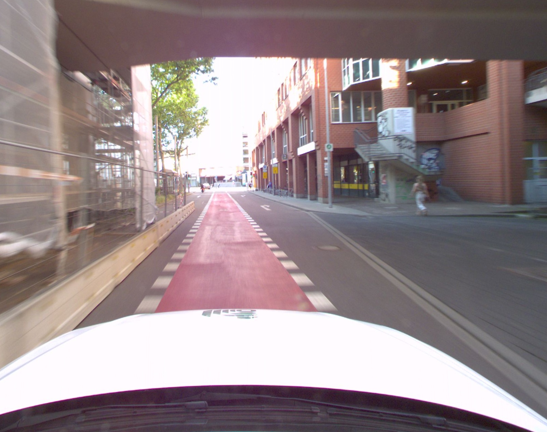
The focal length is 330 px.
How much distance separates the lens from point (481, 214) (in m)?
15.1

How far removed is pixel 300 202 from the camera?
23891 millimetres

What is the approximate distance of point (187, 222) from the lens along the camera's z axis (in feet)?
44.8

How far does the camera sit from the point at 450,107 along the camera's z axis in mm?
23815

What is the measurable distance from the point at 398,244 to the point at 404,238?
101cm

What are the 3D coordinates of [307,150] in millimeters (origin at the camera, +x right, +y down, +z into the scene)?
(2425, -5112, 26145)

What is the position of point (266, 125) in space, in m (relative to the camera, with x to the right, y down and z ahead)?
(-1.25, -12.03, 44.05)

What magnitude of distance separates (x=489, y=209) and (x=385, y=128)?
651cm

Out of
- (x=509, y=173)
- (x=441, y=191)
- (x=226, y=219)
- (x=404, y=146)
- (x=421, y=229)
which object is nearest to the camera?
(x=421, y=229)

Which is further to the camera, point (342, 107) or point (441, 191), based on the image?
point (342, 107)

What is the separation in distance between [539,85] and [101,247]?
23.1 metres

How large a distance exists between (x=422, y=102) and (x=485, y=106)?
5.83m

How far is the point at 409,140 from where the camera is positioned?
19154mm

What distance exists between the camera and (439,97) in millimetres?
27131

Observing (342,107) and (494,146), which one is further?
(342,107)

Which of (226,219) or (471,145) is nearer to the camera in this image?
(226,219)

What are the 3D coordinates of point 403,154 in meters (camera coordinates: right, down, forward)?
(6.46, -3.18, 17.95)

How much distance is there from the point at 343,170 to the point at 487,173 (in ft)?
44.4

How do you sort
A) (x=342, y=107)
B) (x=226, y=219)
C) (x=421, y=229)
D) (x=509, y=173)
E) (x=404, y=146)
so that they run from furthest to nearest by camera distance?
(x=342, y=107) > (x=404, y=146) > (x=509, y=173) > (x=226, y=219) > (x=421, y=229)

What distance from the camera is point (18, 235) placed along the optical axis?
3986 millimetres

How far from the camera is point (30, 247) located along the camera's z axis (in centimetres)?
404

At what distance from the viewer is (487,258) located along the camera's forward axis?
23.4 feet

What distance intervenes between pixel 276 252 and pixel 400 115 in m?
14.6
